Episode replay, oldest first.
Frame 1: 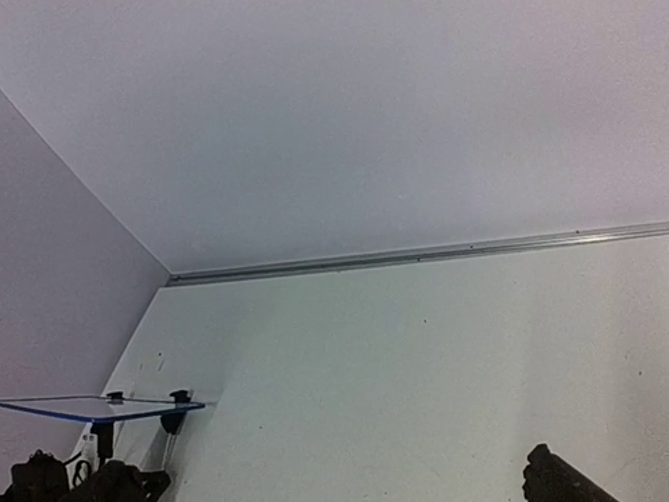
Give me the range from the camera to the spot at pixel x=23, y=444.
~0.677 metres
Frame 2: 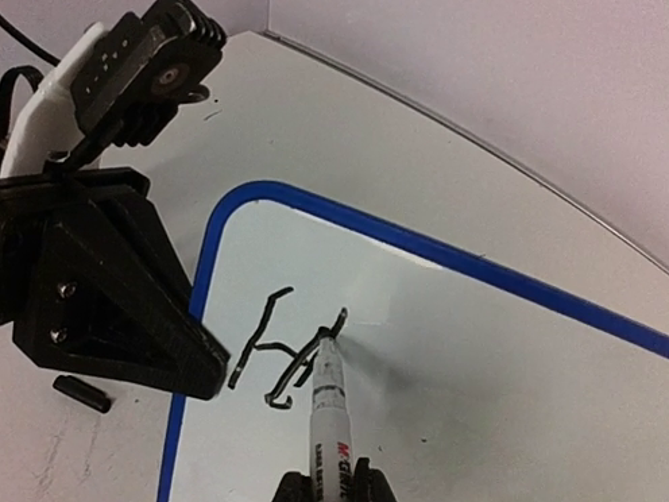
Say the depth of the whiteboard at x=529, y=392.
~0.130 metres
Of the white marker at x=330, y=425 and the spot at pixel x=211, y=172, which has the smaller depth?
The white marker at x=330, y=425
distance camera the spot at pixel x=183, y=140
~0.458 metres
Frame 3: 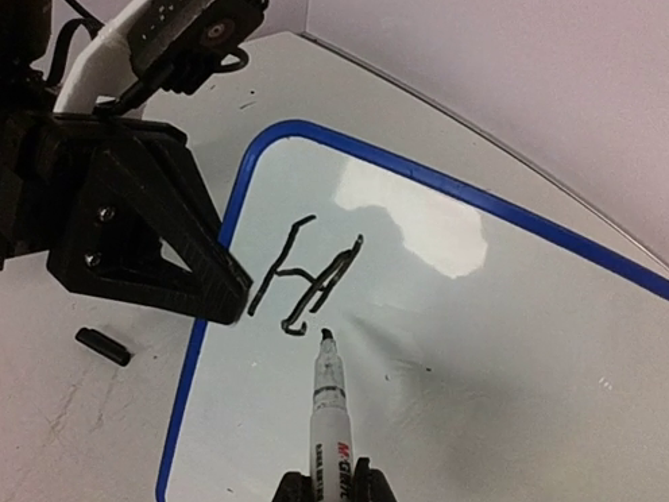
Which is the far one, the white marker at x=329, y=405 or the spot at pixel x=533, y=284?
The spot at pixel x=533, y=284
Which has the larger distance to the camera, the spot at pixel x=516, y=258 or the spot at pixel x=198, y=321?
The spot at pixel x=198, y=321
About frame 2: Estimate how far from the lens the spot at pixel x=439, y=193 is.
~0.452 metres
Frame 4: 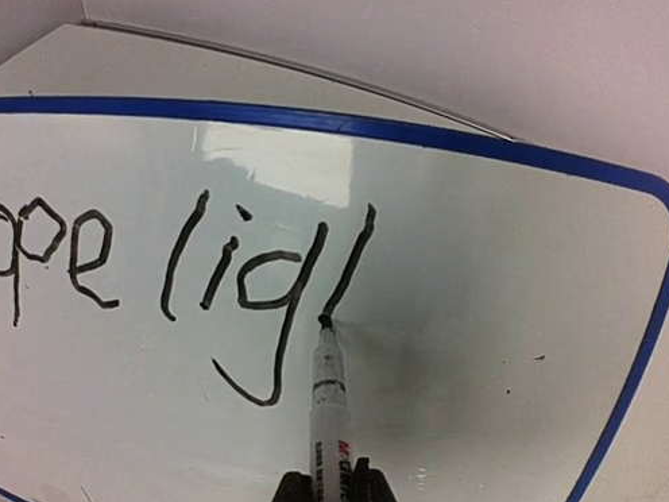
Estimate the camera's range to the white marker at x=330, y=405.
~0.109 metres
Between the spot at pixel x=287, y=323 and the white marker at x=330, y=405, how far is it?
~0.041 metres
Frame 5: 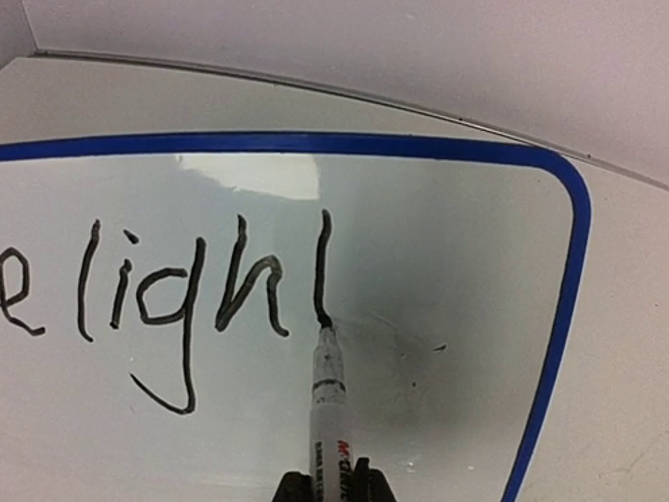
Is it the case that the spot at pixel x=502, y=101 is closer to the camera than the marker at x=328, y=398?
No
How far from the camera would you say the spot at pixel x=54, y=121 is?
~0.473 metres
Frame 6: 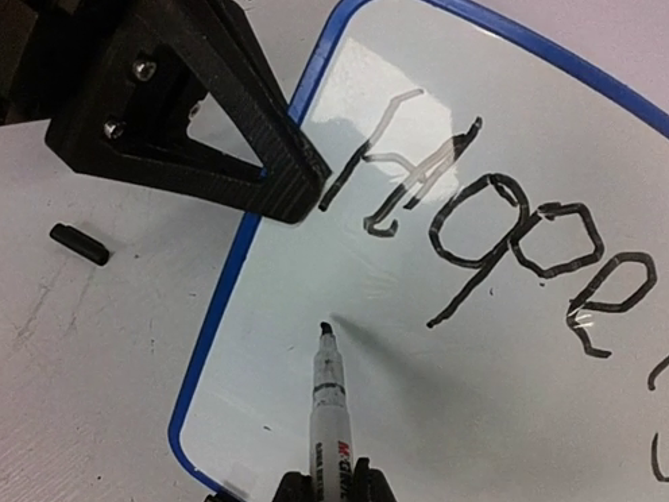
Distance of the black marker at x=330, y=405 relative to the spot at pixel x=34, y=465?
~0.187 metres
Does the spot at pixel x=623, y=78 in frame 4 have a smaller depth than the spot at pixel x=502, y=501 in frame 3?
No
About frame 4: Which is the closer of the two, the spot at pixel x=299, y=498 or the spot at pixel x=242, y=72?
The spot at pixel x=299, y=498
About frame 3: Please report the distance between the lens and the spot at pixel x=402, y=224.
~0.151 metres
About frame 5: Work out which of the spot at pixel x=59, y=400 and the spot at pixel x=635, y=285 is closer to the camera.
The spot at pixel x=59, y=400
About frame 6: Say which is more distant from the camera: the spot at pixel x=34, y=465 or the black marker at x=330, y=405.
The spot at pixel x=34, y=465
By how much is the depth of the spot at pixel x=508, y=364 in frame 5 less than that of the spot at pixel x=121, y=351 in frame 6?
0.085 metres
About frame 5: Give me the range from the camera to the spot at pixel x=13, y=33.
~0.574 metres
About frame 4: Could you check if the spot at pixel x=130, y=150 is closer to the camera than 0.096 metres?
No
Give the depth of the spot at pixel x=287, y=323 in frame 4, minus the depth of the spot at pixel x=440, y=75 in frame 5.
-0.327 metres
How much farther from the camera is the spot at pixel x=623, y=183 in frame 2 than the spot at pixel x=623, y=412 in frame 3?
0.318 metres
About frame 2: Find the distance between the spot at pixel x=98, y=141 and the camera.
~0.145 metres
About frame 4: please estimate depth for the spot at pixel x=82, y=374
~0.161 metres
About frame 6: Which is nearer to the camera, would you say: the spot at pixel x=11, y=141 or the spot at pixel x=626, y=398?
The spot at pixel x=626, y=398
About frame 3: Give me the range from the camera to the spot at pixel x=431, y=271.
~0.150 metres
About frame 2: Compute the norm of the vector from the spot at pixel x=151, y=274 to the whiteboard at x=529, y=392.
~0.131 metres
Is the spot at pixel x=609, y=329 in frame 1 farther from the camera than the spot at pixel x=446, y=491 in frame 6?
Yes
